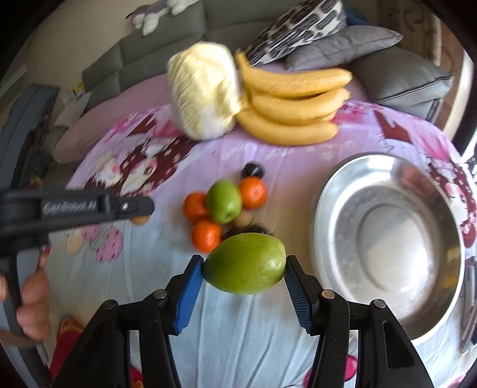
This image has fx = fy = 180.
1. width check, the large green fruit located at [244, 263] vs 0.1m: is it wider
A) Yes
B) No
B
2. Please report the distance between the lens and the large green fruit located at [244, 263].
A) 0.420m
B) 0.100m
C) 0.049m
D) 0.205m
B
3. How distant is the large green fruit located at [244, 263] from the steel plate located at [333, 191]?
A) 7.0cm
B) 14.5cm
B
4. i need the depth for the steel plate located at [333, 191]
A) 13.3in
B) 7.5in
B
